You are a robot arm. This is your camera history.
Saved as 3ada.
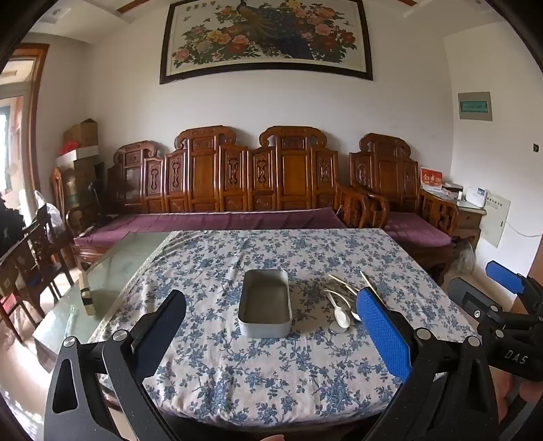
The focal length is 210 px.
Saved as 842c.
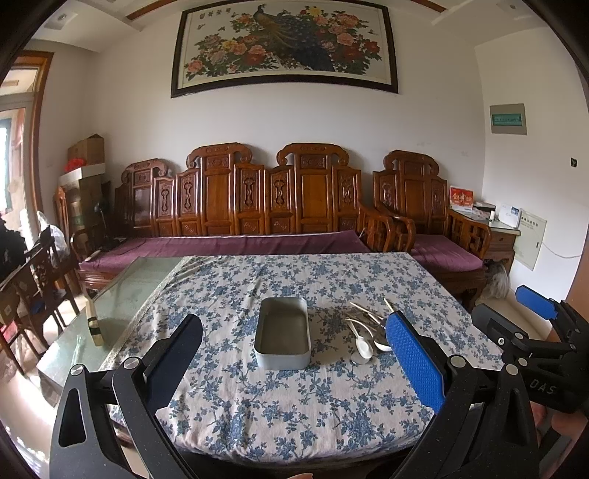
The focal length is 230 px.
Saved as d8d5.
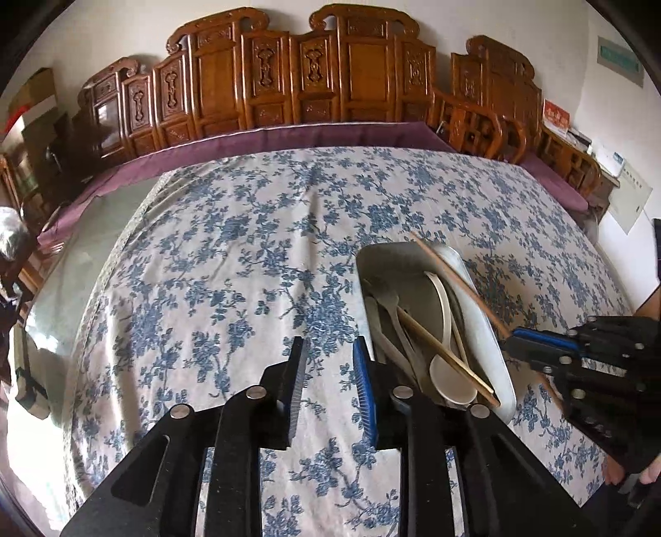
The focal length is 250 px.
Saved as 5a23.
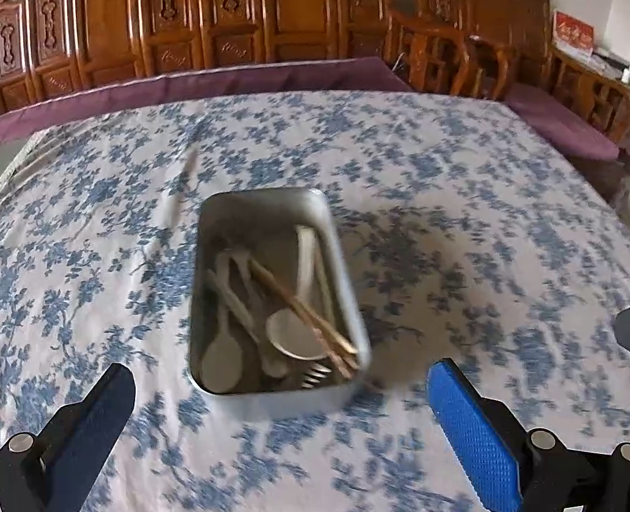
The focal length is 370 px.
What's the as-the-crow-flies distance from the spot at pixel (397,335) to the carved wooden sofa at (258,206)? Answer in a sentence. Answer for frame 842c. A string stretched from the spot at pixel (397,335) to the carved wooden sofa at (258,206) would measure 1575 mm.
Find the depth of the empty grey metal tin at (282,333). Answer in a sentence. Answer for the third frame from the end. Measured from the camera, the empty grey metal tin at (282,333) is 556 mm away.
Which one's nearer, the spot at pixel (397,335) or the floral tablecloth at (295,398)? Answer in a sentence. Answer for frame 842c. Between the spot at pixel (397,335) and the floral tablecloth at (295,398), the one closer to the camera is the spot at pixel (397,335).
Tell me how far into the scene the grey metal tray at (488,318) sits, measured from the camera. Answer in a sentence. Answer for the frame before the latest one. The camera sees the grey metal tray at (488,318) at a depth of 211 mm.
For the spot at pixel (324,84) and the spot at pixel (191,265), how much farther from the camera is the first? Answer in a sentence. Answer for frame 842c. Relative to the camera, the spot at pixel (324,84) is deeper than the spot at pixel (191,265) by 459 mm.
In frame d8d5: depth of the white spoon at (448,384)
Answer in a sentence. The distance from the camera to the white spoon at (448,384) comes out to 200 mm.
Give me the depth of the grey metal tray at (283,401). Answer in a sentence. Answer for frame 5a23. Looking through the camera, the grey metal tray at (283,401) is about 224 mm away.
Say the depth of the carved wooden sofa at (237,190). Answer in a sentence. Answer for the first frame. The estimated depth of the carved wooden sofa at (237,190) from the camera is 1606 mm.
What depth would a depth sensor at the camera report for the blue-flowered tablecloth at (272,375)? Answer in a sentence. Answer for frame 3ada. In camera coordinates, the blue-flowered tablecloth at (272,375) has a depth of 338 mm.
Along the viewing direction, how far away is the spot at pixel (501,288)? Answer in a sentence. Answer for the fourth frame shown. From where the picture was taken, the spot at pixel (501,288) is about 356 mm away.
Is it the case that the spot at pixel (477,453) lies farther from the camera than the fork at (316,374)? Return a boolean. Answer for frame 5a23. false
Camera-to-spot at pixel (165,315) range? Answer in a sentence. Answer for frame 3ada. Relative to the camera, the spot at pixel (165,315) sits at a depth of 85 mm.
